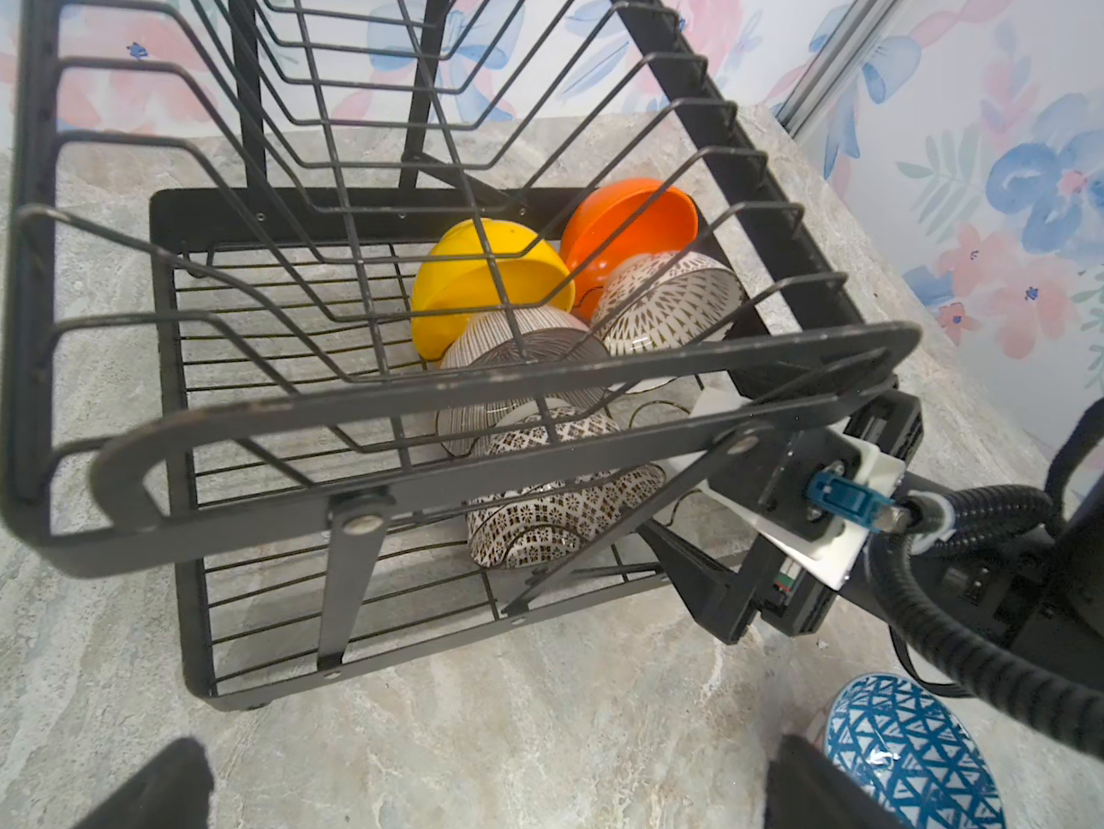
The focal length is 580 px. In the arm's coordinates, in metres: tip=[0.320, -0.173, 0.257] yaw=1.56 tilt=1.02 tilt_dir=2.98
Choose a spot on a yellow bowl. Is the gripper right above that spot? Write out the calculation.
Yellow bowl: at (454, 282)
Spot straight below the gripper: (368, 791)
Error right in the picture ≈ 0.018 m
Error up in the picture ≈ 0.243 m
Picture right, in the arm's axes = (cos(yaw), sin(yaw)) = (cos(1.56), sin(1.56)) = (0.011, 1.000)
Picture up, in the arm's axes = (-sin(yaw), cos(yaw)) = (-1.000, 0.011)
Move = error right · picture right + error up · picture up = 0.018 · (0.011, 1.000) + 0.243 · (-1.000, 0.011) = (-0.243, 0.021) m
Goal = tip + move = (0.320, -0.173) + (-0.243, 0.021) = (0.077, -0.152) m
Distance to move = √((-0.243)² + 0.021²) = 0.244 m
Lined up (within 0.02 m)? 0.244 ≥ 0.02, so no
